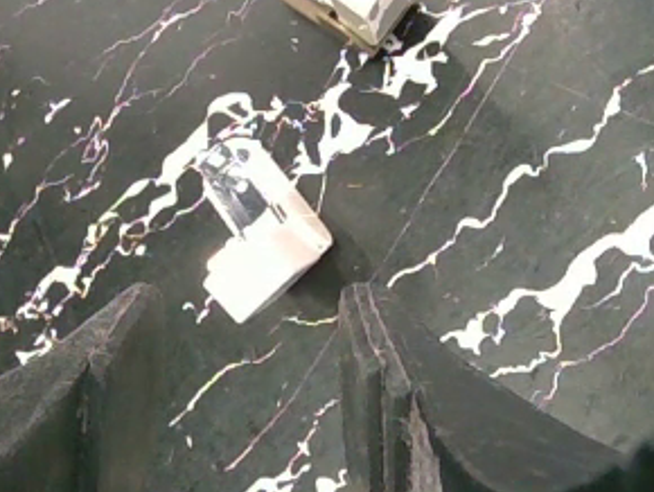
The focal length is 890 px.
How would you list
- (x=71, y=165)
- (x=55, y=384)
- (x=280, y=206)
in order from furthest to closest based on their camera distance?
(x=71, y=165), (x=280, y=206), (x=55, y=384)

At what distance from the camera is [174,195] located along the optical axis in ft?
1.153

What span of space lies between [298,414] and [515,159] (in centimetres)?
11.1

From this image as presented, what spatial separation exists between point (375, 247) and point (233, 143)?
0.235 ft

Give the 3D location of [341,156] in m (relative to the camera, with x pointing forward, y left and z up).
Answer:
(0.319, -0.005, 0.032)

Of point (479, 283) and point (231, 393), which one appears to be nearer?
point (479, 283)

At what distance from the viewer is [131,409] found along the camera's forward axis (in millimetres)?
137

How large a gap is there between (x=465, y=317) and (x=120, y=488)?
0.571 feet

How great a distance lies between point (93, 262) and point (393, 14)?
6.29 inches

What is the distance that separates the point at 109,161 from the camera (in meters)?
0.373

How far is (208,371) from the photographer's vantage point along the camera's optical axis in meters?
0.324

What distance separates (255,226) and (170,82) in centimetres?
9.7

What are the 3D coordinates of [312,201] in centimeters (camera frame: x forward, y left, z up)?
(32.1, 0.5, 1.6)

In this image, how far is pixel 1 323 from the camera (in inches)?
14.99

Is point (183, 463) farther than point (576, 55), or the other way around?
point (183, 463)

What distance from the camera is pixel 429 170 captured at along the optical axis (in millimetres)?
302

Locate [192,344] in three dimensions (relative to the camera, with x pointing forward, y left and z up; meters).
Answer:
(0.330, 0.050, -0.036)

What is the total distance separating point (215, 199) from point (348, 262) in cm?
5.8

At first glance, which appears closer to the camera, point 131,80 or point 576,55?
point 576,55

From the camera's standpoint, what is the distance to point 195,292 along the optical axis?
0.335 metres

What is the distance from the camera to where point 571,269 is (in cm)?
27.2

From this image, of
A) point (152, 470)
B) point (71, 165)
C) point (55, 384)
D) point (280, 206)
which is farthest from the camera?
point (71, 165)

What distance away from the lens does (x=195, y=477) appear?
1.040ft
